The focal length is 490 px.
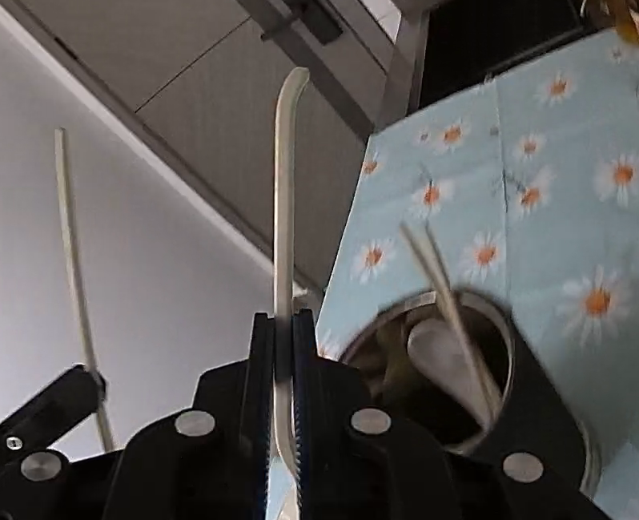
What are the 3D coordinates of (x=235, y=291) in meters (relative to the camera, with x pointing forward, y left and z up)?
(1.871, 0.319, -0.122)

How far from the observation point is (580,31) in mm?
558

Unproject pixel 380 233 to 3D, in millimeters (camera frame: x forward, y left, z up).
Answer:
(588, -74, 31)

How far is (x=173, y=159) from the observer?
1.646 meters

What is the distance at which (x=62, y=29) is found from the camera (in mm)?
1288

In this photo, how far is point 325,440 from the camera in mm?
84

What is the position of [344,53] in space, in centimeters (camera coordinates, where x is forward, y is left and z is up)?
(119.2, -7.2, 53.0)

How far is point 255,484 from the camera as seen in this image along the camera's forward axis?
76 millimetres

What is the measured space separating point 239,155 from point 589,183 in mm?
1305

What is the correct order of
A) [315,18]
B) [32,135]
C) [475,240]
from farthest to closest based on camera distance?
[32,135] > [315,18] > [475,240]

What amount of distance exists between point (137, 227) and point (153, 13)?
2.345ft

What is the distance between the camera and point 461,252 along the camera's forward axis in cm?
48.0

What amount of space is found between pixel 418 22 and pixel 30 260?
47.93 inches

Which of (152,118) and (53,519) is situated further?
(152,118)

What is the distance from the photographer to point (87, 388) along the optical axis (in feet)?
0.543

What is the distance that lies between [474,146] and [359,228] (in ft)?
0.582

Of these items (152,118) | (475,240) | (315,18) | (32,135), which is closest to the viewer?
(475,240)

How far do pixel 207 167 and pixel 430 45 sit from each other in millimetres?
1011

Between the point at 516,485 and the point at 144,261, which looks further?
the point at 144,261

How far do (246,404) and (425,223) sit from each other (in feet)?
1.562

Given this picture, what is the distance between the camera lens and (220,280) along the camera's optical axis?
5.990ft

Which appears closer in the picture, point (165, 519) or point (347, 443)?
point (165, 519)

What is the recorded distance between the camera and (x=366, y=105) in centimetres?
131.2
